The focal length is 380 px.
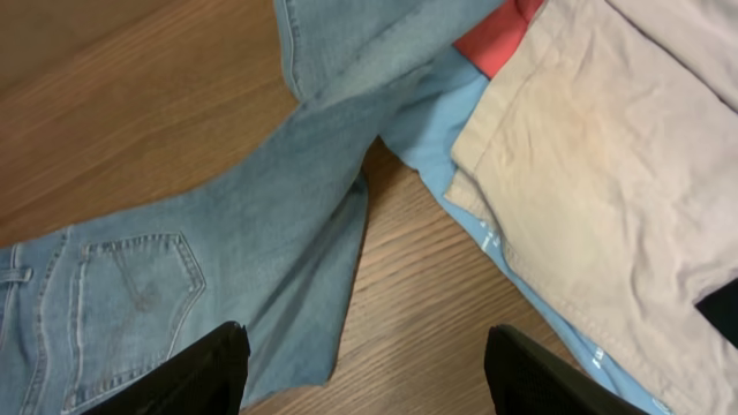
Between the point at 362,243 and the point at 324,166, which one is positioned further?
the point at 362,243

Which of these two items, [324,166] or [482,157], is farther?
[482,157]

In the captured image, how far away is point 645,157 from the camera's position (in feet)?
1.03

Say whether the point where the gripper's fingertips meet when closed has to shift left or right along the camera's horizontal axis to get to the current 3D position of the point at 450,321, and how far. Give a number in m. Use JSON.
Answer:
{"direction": "right", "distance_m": 0.072}

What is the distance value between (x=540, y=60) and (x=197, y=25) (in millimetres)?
374

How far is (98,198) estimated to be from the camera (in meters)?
0.39

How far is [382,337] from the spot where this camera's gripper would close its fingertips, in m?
0.24

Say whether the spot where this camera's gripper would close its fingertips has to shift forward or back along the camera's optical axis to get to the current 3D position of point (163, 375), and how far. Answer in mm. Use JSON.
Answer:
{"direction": "back", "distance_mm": 30}

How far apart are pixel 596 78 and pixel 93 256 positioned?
48.9 cm

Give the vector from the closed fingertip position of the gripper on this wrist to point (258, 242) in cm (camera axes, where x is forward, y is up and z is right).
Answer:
(17.4, 0.9, -7.6)

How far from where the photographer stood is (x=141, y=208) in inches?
14.36

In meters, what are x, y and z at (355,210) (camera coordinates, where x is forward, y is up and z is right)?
(0.347, -0.004, -0.009)

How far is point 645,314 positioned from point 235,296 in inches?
12.38

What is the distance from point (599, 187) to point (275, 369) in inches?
12.54

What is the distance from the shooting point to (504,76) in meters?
0.34

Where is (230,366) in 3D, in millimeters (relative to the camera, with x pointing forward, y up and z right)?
(84, -36, -31)

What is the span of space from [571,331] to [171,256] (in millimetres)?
338

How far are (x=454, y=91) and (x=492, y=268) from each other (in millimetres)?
169

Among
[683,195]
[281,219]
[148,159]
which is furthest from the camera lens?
[148,159]

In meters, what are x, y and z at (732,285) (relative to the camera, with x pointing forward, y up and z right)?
(0.284, -0.061, 0.280)

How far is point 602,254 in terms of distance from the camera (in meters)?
0.30

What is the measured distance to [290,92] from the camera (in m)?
0.39

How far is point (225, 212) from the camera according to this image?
30.1cm

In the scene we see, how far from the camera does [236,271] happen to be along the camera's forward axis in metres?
0.28

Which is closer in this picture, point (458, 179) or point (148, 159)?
point (458, 179)

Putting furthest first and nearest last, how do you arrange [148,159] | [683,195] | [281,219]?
1. [148,159]
2. [683,195]
3. [281,219]

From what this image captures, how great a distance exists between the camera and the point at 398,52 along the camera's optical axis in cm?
28.8
